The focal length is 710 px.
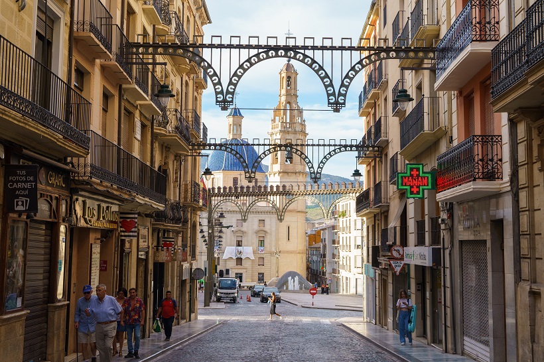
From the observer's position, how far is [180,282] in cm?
3325

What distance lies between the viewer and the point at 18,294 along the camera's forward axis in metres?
12.3

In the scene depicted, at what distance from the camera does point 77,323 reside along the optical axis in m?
13.5

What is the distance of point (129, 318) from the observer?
55.2 feet

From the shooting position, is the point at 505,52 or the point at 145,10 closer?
the point at 505,52

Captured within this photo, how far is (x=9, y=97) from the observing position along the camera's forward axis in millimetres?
10195

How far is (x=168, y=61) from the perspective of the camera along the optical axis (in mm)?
28062

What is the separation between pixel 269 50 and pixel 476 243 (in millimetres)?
6771

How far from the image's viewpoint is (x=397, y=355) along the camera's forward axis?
60.4ft

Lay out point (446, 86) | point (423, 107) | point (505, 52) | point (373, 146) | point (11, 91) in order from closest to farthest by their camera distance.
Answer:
point (11, 91), point (505, 52), point (446, 86), point (423, 107), point (373, 146)

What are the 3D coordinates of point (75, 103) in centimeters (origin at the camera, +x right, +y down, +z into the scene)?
(-406, -160, 1475)

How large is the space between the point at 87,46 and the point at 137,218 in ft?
21.6

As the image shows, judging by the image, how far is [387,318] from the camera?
31219 mm

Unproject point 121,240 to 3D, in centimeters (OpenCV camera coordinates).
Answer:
(-434, 171, 2055)

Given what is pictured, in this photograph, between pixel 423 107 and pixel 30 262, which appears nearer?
pixel 30 262

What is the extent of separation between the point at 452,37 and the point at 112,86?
902 cm

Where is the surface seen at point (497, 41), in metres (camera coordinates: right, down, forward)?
(4.69, -2.90, 14.81)

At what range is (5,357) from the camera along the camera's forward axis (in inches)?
453

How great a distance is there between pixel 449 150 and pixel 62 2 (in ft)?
31.0

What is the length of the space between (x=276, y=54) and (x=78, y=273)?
7009 mm

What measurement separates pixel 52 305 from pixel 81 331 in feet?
2.72

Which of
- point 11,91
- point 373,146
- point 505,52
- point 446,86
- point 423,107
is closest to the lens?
point 11,91

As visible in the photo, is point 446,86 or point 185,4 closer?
point 446,86
